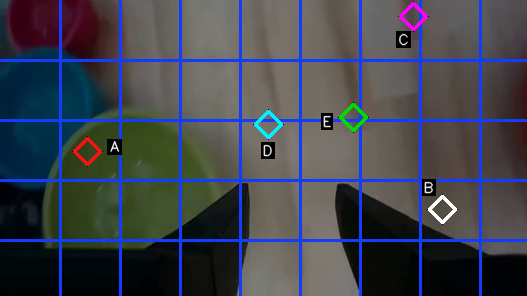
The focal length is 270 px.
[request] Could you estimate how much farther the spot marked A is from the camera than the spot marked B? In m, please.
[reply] 0.049 metres
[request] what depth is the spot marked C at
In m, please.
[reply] 0.256 metres
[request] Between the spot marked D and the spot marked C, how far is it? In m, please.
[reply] 0.177 metres
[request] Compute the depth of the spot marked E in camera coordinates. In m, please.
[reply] 0.267 metres
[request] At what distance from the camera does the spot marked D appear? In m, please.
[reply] 0.291 metres
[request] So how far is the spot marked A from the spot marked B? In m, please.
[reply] 0.367 metres
